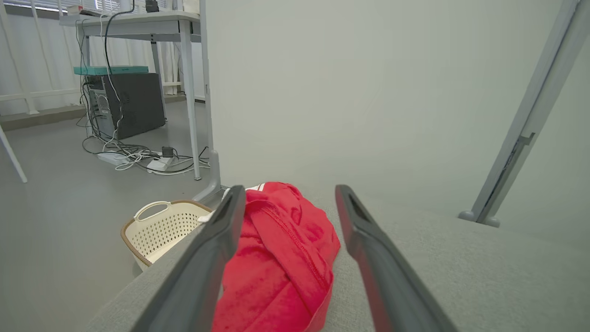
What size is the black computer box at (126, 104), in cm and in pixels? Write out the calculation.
Real span ≈ 44.5 cm
Edge pixels: (122, 73), (131, 136)
Span in pixels = √((131 - 122)² + (136 - 73)²) = 64 px
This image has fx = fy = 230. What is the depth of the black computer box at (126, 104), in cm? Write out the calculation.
Depth = focal length × real span / span in pixels = 230 × 44.5 / 64 = 159.9 cm
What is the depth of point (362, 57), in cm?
63.0
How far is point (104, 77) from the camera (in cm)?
138.2
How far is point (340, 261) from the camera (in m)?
0.284
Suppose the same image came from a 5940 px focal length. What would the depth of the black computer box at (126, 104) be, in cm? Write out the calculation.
Depth = focal length × real span / span in pixels = 5940 × 44.5 / 64 = 4130.2 cm
